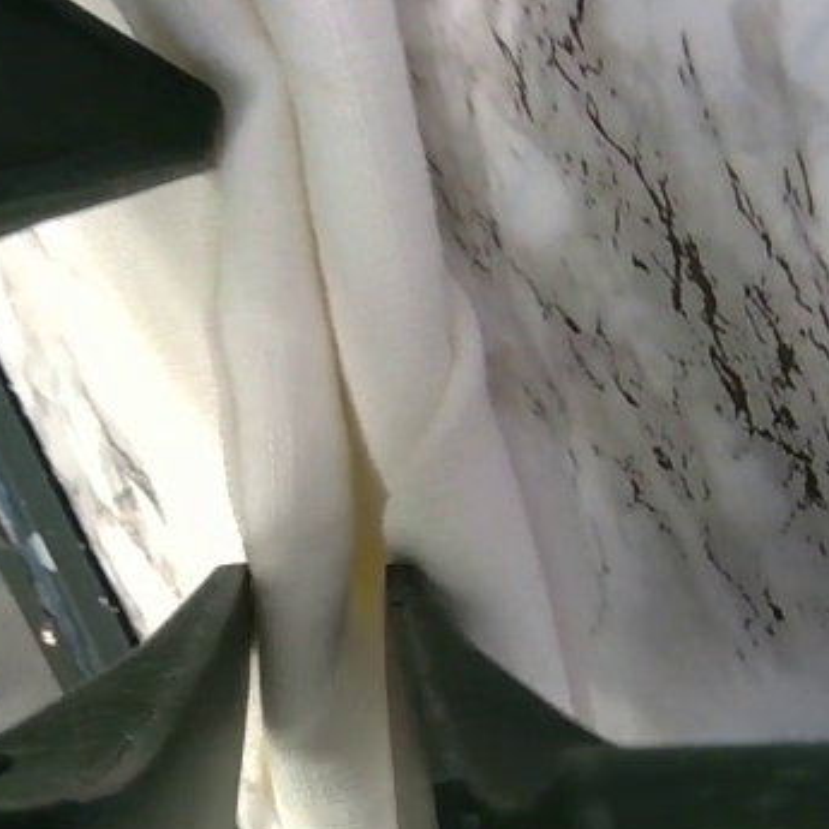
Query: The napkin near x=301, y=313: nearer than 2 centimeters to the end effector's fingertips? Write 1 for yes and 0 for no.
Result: 0
